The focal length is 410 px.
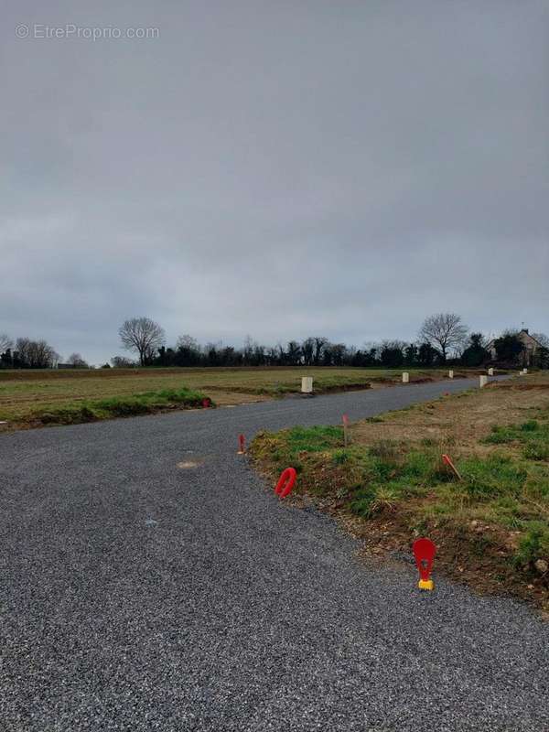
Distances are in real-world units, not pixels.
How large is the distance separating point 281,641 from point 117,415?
543 inches

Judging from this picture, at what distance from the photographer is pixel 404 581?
3.47 meters

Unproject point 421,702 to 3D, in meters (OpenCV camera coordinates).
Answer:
(0.77, 1.77, 2.14)

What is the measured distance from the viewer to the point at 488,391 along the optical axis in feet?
93.2

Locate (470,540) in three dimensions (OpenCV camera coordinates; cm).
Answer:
(190, 169, 396)

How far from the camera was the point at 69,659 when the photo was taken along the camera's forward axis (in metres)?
2.46

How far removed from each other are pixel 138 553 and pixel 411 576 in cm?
254

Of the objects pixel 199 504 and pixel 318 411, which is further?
pixel 318 411

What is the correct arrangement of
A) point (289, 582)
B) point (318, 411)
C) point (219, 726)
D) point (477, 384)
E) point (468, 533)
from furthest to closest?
point (477, 384)
point (318, 411)
point (468, 533)
point (289, 582)
point (219, 726)

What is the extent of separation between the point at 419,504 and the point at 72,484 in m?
5.12

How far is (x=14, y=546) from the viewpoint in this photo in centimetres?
411

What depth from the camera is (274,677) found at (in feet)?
7.58

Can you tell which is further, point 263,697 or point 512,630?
point 512,630

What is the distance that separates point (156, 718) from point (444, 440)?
8.09 meters

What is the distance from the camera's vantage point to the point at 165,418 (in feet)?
48.0

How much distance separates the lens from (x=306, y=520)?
500 centimetres

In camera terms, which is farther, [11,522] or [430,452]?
[430,452]

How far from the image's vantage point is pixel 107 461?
7977mm

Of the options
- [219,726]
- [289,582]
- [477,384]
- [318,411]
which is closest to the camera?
[219,726]

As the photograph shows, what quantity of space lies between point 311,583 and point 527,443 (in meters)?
7.09

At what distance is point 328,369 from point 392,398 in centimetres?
5469

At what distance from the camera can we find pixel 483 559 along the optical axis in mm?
3709

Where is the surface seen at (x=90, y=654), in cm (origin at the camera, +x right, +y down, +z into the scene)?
(-113, 177, 250)
